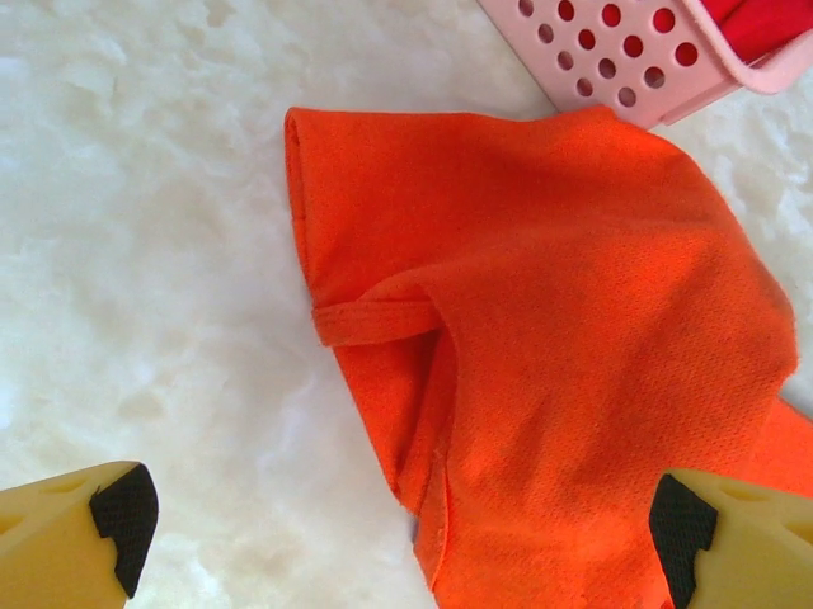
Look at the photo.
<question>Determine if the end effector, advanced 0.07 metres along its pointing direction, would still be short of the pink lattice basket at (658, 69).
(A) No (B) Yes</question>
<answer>(B) Yes</answer>
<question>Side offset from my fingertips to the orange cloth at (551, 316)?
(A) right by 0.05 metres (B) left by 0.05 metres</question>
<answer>(A) right by 0.05 metres</answer>
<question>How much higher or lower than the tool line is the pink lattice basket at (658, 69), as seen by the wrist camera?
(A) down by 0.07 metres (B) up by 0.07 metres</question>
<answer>(B) up by 0.07 metres</answer>
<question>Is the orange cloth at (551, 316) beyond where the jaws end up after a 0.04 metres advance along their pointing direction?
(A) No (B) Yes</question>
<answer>(B) Yes</answer>
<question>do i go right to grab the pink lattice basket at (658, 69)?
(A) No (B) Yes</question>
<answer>(B) Yes</answer>
